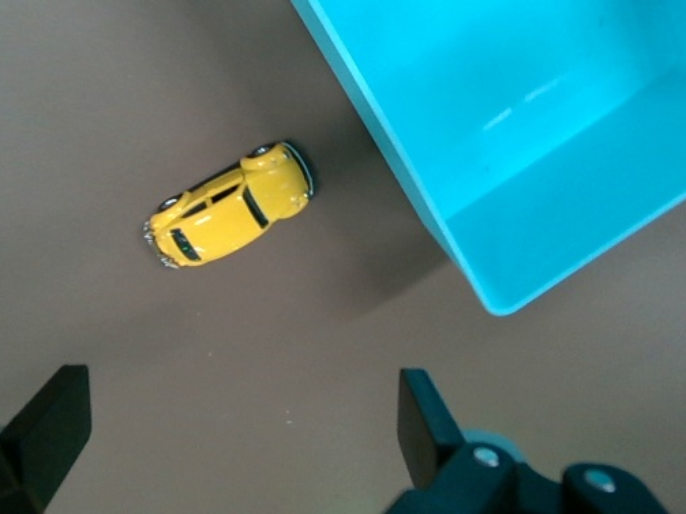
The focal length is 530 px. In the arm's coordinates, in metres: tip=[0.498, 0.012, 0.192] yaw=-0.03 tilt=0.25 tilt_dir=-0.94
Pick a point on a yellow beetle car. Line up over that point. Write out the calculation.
Yellow beetle car: at (203, 224)
Where the gripper would land: (219, 200)
Offset right in the image ≈ -0.011 m
Offset up in the image ≈ -0.014 m
Image right, in the arm's axes = (cos(yaw), sin(yaw)) = (cos(-0.03), sin(-0.03)) = (1.000, -0.030)
Image up, in the arm's axes = (-sin(yaw), cos(yaw)) = (0.030, 1.000)
Move = offset right × image right + offset up × image up = -0.011 × (1.000, -0.030) + (-0.014) × (0.030, 1.000) = (-0.011, -0.014) m
Target = tip + move = (0.498, 0.012) + (-0.011, -0.014) = (0.487, -0.002) m
Distance to move = √((-0.011)² + (-0.014)²) = 0.018 m
Lined up already (within 0.02 m)? 0.018 < 0.02, so yes
